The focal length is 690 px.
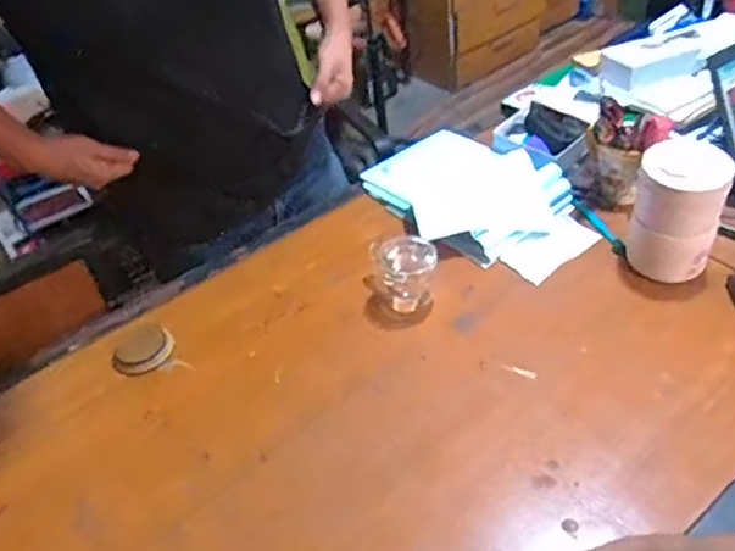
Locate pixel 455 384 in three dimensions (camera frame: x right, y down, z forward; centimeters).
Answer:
(11.4, 14.2, 89.1)

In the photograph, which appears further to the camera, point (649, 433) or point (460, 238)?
point (460, 238)

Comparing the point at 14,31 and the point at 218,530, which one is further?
the point at 14,31

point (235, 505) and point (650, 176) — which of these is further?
point (650, 176)

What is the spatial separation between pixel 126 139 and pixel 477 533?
772 millimetres

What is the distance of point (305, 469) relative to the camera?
79.7 centimetres

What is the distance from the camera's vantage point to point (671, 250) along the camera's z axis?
95.2 cm

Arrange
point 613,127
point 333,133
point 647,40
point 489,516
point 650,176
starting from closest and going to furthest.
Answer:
point 489,516 → point 650,176 → point 613,127 → point 647,40 → point 333,133

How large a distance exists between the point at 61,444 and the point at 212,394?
195mm

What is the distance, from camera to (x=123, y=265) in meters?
1.148

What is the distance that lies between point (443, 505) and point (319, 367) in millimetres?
260

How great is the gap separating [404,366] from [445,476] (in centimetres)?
17.9

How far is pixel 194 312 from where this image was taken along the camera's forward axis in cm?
104.2

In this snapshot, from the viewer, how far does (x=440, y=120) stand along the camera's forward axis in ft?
8.558

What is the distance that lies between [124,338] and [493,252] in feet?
1.814

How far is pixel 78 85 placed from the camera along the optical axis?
1.028 m

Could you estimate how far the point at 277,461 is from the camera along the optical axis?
0.814 meters

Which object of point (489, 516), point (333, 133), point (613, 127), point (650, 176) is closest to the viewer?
point (489, 516)

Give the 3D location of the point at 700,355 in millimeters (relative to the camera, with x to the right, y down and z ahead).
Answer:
(437, 105, 885)

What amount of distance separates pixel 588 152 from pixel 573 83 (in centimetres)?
20.8

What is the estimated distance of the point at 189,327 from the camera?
40.18 inches

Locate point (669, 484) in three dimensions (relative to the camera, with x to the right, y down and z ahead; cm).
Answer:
(34.7, 24.0, 77.5)

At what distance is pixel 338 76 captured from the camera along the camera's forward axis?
106.5 centimetres
